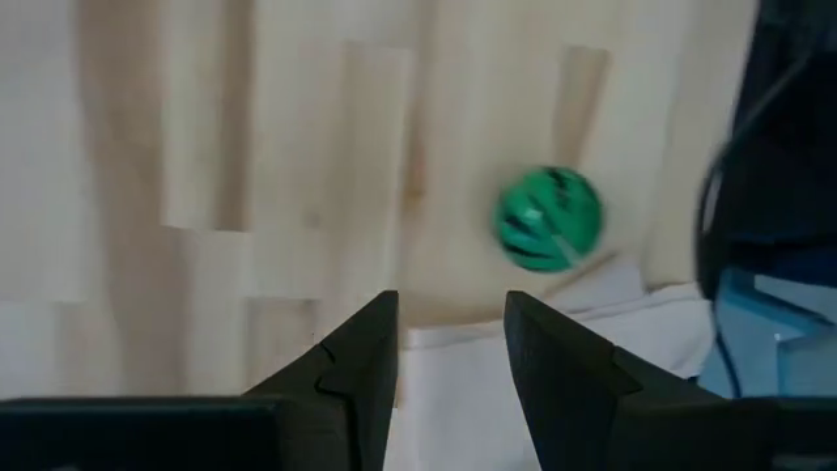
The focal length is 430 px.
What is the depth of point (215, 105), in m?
0.228
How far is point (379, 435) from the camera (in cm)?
8.1
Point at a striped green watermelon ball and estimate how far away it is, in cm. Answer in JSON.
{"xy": [549, 217], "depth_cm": 21.9}
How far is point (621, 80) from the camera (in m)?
0.272
